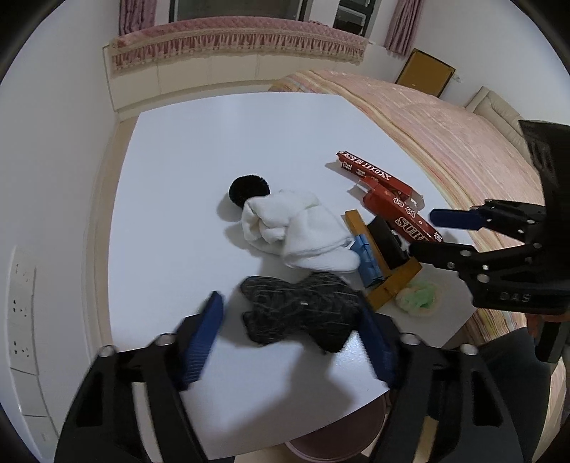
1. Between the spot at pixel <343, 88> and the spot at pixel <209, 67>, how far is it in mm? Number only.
1026
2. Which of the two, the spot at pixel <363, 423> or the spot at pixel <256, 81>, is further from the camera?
spot at pixel <256, 81>
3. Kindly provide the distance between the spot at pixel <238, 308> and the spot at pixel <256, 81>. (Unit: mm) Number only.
1690
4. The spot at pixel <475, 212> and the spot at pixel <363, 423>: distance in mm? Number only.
188
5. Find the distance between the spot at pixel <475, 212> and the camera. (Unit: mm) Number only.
140
